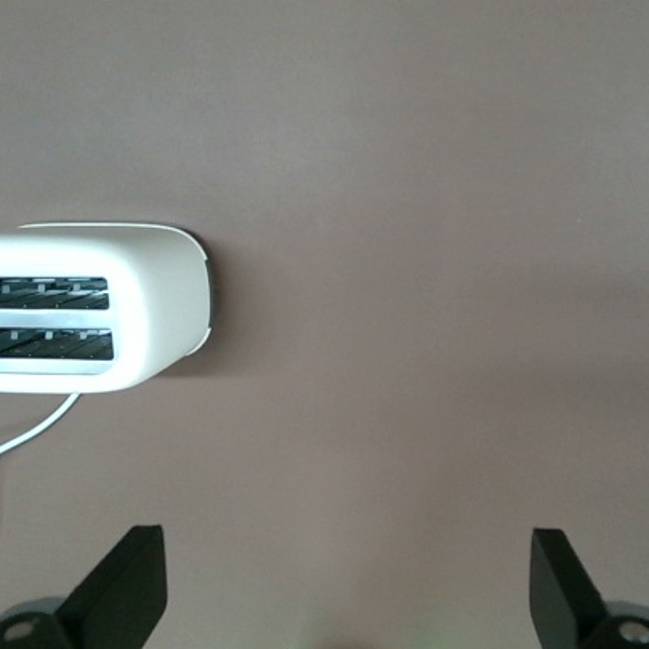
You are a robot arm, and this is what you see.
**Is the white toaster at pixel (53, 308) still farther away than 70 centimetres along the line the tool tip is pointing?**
Nope.

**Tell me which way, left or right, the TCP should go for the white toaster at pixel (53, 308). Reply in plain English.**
Relative to my fingers, the white toaster at pixel (53, 308) is on my left.

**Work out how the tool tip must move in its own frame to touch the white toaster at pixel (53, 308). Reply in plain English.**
In the end effector's own frame, reaching the white toaster at pixel (53, 308) takes a move of 26.2 centimetres to the left, 5.0 centimetres up and 34.5 centimetres forward.

